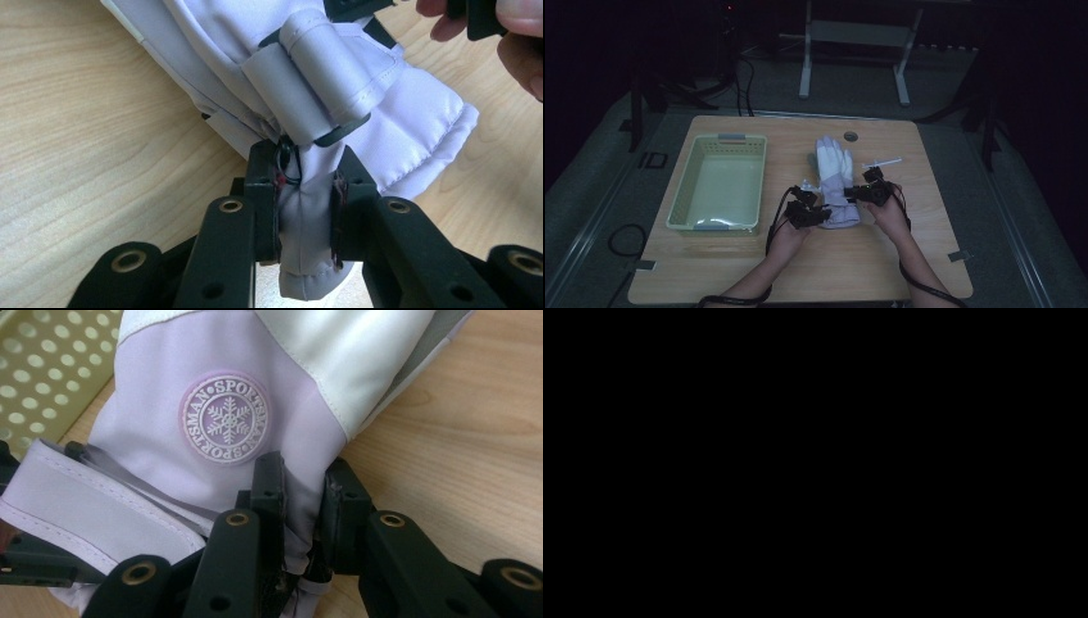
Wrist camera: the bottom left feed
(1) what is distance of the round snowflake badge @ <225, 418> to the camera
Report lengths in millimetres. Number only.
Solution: 88
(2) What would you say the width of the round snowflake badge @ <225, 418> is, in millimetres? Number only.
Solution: 27
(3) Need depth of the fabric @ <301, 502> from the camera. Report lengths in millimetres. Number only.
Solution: 93
